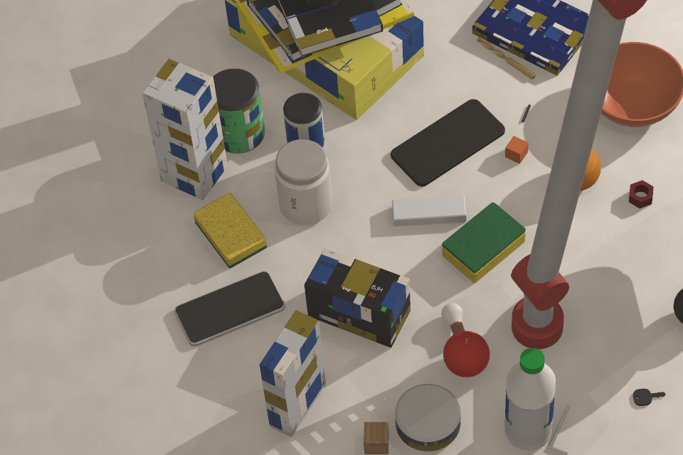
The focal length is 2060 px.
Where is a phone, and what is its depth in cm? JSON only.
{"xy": [229, 308], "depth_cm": 278.9}
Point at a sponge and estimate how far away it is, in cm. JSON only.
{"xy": [484, 242], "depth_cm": 280.0}
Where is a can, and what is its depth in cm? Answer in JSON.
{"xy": [239, 109], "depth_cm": 285.2}
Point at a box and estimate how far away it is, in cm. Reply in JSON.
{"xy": [534, 30], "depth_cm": 301.2}
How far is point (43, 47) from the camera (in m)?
3.066
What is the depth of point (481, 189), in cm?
288.7
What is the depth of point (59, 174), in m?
2.936
